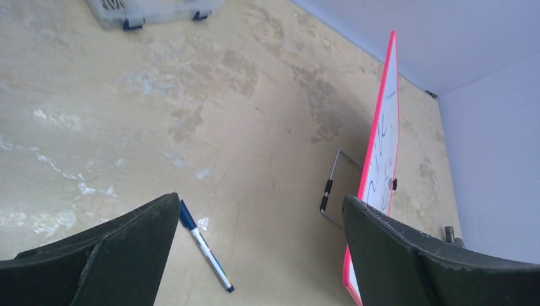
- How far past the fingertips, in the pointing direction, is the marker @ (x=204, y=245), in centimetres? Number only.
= 7.3
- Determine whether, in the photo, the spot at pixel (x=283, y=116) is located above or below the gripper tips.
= above
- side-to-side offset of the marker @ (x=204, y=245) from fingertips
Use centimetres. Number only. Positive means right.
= -8.5
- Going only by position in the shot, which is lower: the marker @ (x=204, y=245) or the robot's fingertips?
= the marker @ (x=204, y=245)
